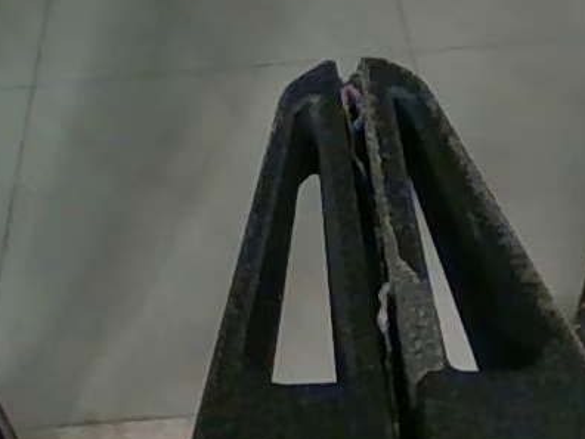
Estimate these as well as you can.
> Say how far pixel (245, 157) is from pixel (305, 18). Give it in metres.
0.34 meters
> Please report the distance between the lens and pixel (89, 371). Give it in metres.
1.21 meters
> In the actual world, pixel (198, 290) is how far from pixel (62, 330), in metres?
0.18 meters
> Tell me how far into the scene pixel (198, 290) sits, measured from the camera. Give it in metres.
1.28 meters
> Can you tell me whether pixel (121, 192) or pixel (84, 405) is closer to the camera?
pixel (84, 405)
